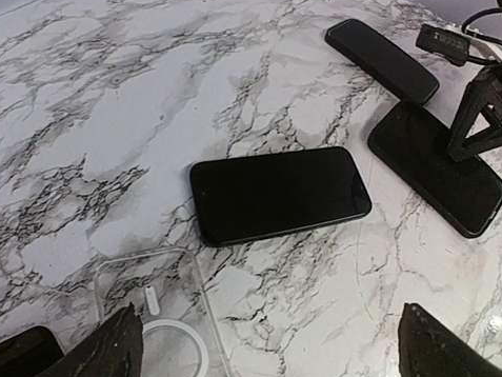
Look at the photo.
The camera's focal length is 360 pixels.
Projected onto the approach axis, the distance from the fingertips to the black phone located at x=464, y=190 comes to 21.0 cm.
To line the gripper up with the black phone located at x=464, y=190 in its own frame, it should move 19.9 cm to the right and 8.9 cm down.
